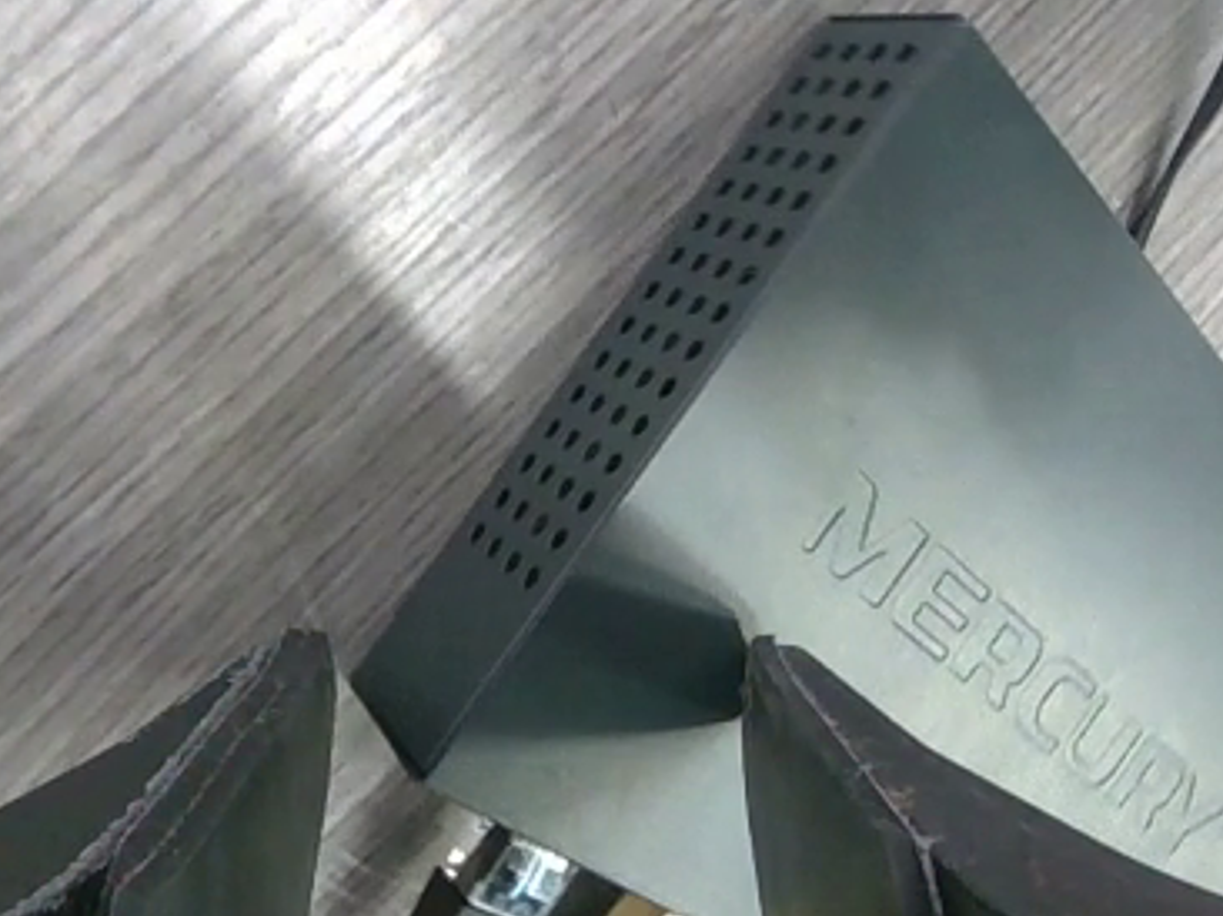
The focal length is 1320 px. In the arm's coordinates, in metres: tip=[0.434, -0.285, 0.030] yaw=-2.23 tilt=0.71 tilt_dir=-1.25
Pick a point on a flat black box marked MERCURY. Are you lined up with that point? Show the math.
Flat black box marked MERCURY: at (990, 496)
Where the gripper would land, going straight down: (528, 662)
Gap right in the picture ≈ 0.058 m
Gap up in the picture ≈ 0.015 m
Picture right, in the arm's axes = (cos(yaw), sin(yaw)) = (cos(-2.23), sin(-2.23)) = (-0.612, -0.790)
Picture up, in the arm's axes = (-sin(yaw), cos(yaw)) = (0.790, -0.612)
Move = gap right · picture right + gap up · picture up = 0.058 · (-0.612, -0.790) + 0.015 · (0.790, -0.612) = (-0.024, -0.055) m
New position = tip + move = (0.434, -0.285) + (-0.024, -0.055) = (0.410, -0.340) m
Length of the move = √((-0.024)² + (-0.055)²) = 0.060 m
Lined up (within 0.02 m)? 0.060 ≥ 0.02, so no
